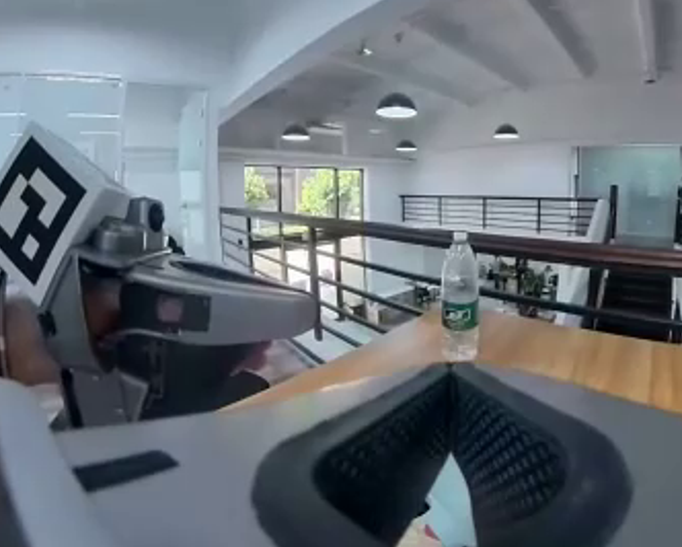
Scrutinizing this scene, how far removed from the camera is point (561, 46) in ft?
9.742

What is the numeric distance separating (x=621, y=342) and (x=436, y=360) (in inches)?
19.75

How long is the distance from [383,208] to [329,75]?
3154 mm

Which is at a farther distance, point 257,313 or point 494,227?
point 494,227

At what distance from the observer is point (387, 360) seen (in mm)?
781

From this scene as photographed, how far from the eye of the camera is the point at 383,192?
695.9 cm

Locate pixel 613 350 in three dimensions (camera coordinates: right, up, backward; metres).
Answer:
(0.647, -0.235, -0.582)

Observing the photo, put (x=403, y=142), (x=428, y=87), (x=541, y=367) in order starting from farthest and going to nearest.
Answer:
1. (x=403, y=142)
2. (x=428, y=87)
3. (x=541, y=367)

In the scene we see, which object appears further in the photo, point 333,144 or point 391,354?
point 333,144

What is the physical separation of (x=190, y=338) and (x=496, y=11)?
4602mm

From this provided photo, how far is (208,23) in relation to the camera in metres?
2.927

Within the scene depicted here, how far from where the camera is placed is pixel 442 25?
3251 mm

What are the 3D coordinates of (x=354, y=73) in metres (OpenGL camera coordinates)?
(0.026, 3.498, -4.891)

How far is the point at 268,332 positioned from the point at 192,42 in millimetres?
4062

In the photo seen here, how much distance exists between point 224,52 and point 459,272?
3.863 meters

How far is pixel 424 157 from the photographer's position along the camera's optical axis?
23.389 ft

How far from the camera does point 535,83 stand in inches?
173.97

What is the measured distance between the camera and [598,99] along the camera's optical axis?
12.232 feet

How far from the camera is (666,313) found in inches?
120.99

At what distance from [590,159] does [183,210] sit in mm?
7179

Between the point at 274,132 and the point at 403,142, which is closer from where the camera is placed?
the point at 274,132

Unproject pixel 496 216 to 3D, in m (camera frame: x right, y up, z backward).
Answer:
(3.263, 1.145, -5.965)

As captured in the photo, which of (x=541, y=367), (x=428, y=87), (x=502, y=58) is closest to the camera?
(x=541, y=367)
